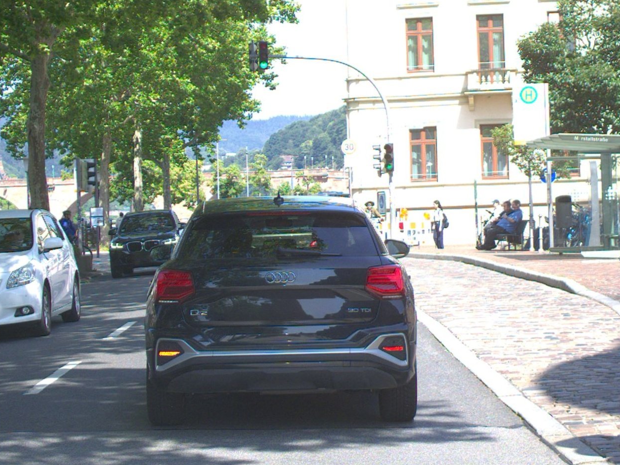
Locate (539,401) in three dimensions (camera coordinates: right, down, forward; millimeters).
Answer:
(1660, 1212, 12289)

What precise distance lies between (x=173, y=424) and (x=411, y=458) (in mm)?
1741

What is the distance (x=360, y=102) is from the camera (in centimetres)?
6529

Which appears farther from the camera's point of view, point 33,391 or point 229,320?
point 33,391

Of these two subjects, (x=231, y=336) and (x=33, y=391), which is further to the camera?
(x=33, y=391)

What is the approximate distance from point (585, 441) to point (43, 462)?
3.23 meters

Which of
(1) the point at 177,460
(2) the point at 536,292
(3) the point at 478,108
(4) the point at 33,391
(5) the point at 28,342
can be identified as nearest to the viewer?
(1) the point at 177,460

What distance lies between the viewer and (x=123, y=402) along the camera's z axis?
501 inches

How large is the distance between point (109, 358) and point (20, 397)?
10.9 feet

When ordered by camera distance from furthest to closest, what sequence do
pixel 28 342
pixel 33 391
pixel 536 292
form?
pixel 536 292
pixel 28 342
pixel 33 391

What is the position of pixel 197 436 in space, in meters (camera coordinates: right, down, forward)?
(-0.71, 1.29, 10.80)

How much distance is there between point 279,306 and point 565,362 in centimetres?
490

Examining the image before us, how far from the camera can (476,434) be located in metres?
10.8

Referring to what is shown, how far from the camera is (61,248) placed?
21729 mm

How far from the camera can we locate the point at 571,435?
10525 mm

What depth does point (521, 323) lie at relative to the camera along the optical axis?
18.6m

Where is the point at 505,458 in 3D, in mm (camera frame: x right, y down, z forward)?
(1125, 1296, 9804)

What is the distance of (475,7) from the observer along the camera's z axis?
64469mm

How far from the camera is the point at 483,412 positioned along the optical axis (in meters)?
11.9

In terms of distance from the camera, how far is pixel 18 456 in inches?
398

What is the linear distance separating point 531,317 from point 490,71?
45.6m

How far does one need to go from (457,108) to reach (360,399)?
2147 inches
